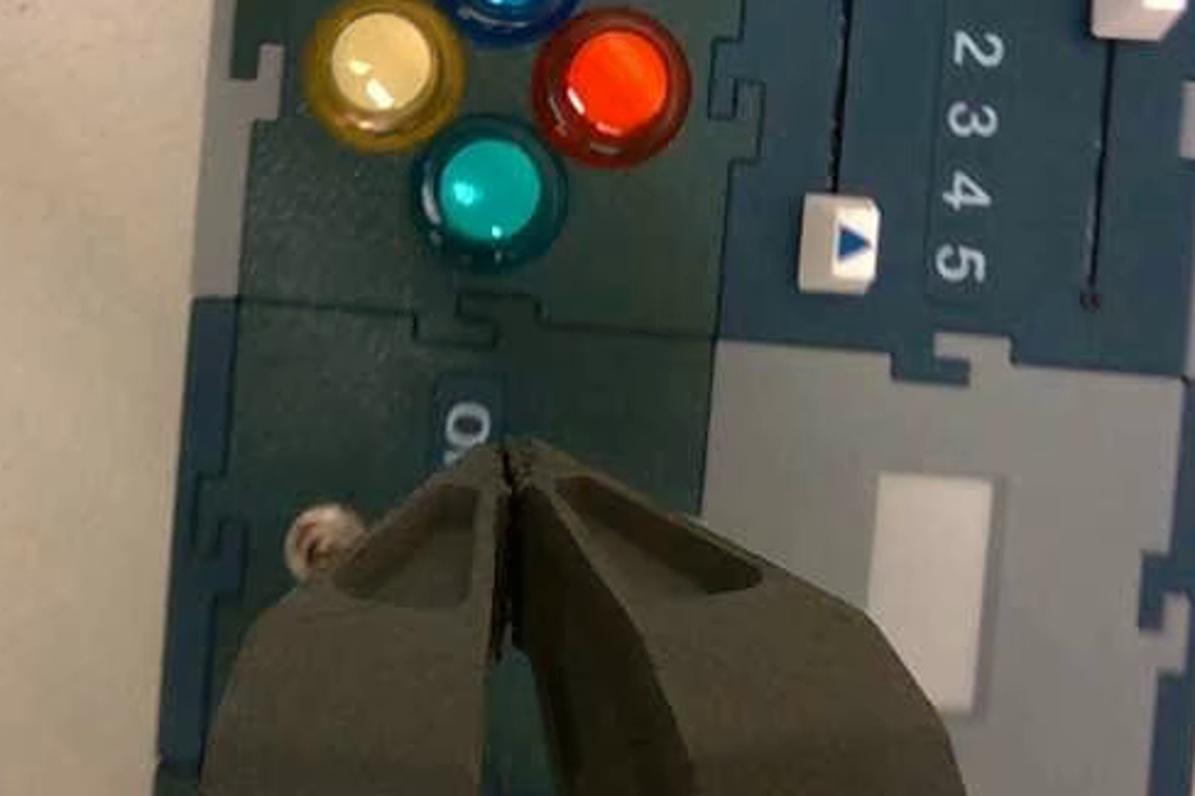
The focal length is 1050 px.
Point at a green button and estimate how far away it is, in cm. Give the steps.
Pixel: (490, 197)
Endpoints: (489, 116), (489, 270)
Span in pixels = 270 − 116 = 154 px
Physical span ≈ 3.1 cm
Depth = focal length × physical span ÷ span in pixels = 1050 × 3.1 ÷ 154 = 21.1 cm
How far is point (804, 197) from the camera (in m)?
0.217
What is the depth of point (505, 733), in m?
0.218
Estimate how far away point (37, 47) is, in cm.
30.5
